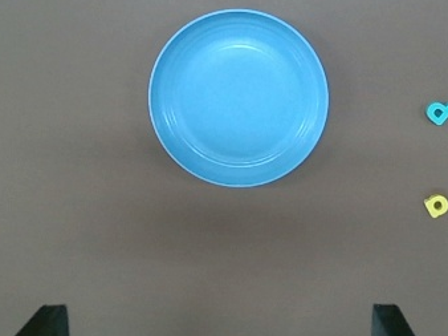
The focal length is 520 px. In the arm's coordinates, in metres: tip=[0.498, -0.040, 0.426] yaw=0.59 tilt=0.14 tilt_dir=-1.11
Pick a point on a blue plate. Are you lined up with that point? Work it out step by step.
Blue plate: at (237, 79)
Going straight down, the gripper lands at: (251, 92)
Offset right in the image ≈ -0.015 m
Offset up in the image ≈ 0.015 m
Image right, in the arm's axes = (cos(yaw), sin(yaw)) = (cos(0.59), sin(0.59)) = (0.831, 0.556)
Image up, in the arm's axes = (-sin(yaw), cos(yaw)) = (-0.556, 0.831)
Move = offset right * image right + offset up * image up = -0.015 * (0.831, 0.556) + 0.015 * (-0.556, 0.831) = (-0.021, 0.004) m
Goal = tip + move = (0.498, -0.040) + (-0.021, 0.004) = (0.477, -0.036) m
Distance to move = sqrt((-0.021)^2 + 0.004^2) = 0.021 m
Lined up (within 0.02 m)? 0.021 >= 0.02, so no
